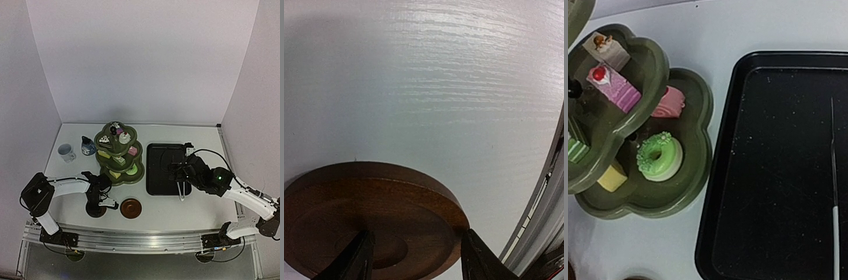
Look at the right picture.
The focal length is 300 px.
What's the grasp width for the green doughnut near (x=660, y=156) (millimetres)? 68 millimetres
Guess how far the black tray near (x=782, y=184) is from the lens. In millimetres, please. 388 millimetres
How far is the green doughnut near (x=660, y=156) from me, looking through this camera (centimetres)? 42.8 centimetres
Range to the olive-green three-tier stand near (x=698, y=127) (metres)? 0.435 metres
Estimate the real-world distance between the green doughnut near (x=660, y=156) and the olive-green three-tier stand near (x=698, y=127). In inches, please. 2.8 inches
